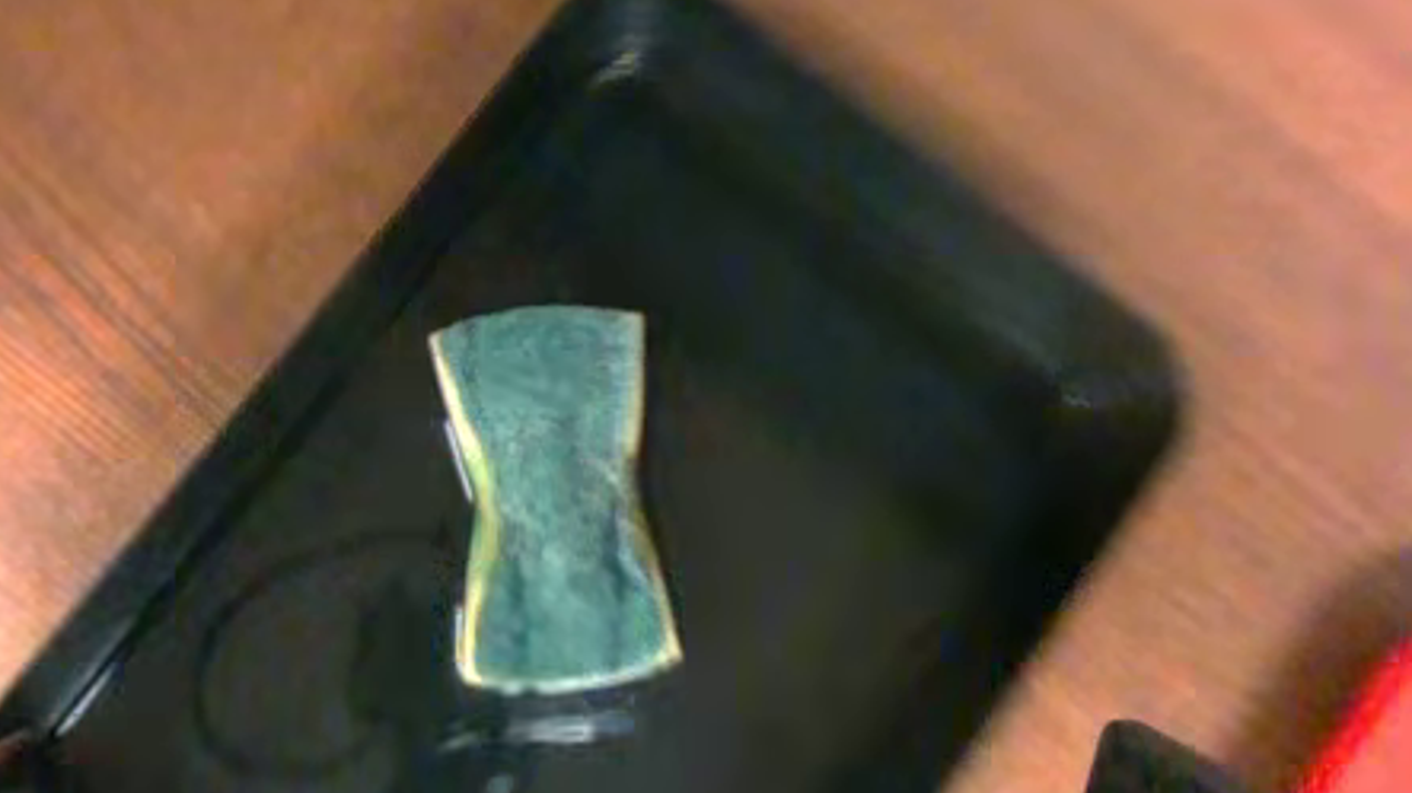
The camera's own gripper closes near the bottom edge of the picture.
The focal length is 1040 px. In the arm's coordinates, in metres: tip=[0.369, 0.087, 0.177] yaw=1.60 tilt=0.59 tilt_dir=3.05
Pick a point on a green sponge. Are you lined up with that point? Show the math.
Green sponge: pixel (565, 622)
Where the gripper would land: (527, 647)
Error right in the picture ≈ 0.009 m
Error up in the picture ≈ 0.007 m
Picture right, in the arm's axes = (cos(yaw), sin(yaw)) = (cos(1.60), sin(1.60)) = (-0.029, 1.000)
Picture up, in the arm's axes = (-sin(yaw), cos(yaw)) = (-1.000, -0.029)
Move = error right × picture right + error up × picture up = 0.009 × (-0.029, 1.000) + 0.007 × (-1.000, -0.029) = (-0.007, 0.009) m
Target = tip + move = (0.369, 0.087) + (-0.007, 0.009) = (0.362, 0.096) m
Length of the move = √((-0.007)² + 0.009²) = 0.011 m
Lined up (within 0.02 m)? 0.011 < 0.02, so yes
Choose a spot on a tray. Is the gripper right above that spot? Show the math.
Tray: pixel (913, 399)
Where the gripper would land: (527, 647)
Error right in the picture ≈ 0.108 m
Error up in the picture ≈ 0.067 m
Picture right, in the arm's axes = (cos(yaw), sin(yaw)) = (cos(1.60), sin(1.60)) = (-0.029, 1.000)
Picture up, in the arm's axes = (-sin(yaw), cos(yaw)) = (-1.000, -0.029)
Move = error right × picture right + error up × picture up = 0.108 × (-0.029, 1.000) + 0.067 × (-1.000, -0.029) = (-0.070, 0.106) m
Target = tip + move = (0.369, 0.087) + (-0.070, 0.106) = (0.299, 0.193) m
Length of the move = √((-0.070)² + 0.106²) = 0.127 m
Lined up (within 0.02 m)? 0.127 ≥ 0.02, so no
